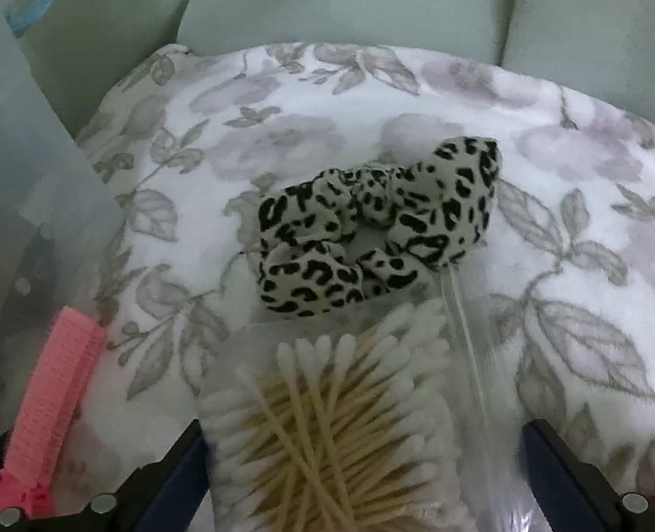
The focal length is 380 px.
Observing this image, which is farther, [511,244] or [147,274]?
[147,274]

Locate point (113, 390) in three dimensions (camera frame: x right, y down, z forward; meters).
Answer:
(-0.094, 0.050, 0.141)

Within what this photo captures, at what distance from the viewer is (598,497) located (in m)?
0.056

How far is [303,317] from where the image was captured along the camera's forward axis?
4.70 inches

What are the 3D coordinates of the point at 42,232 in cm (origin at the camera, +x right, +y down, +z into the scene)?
(-13.9, -2.1, 14.9)

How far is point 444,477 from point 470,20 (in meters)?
0.216

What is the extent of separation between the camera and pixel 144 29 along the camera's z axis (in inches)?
11.57

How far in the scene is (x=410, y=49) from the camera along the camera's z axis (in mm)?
203

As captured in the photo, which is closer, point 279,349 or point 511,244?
point 279,349

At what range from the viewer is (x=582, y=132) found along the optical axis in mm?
161

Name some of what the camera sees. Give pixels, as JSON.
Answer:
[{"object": "leopard-print scrunchie", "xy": [379, 236]}]

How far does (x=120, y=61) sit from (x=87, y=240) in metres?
0.244

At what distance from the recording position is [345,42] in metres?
0.226

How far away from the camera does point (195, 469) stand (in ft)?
0.298

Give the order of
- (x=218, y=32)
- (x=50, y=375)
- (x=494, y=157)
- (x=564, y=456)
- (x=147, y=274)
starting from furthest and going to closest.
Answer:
(x=218, y=32)
(x=147, y=274)
(x=50, y=375)
(x=494, y=157)
(x=564, y=456)

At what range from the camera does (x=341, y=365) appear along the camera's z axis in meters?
0.098

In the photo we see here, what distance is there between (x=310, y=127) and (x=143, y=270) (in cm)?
11.4

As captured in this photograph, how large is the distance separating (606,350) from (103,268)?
23.3 centimetres
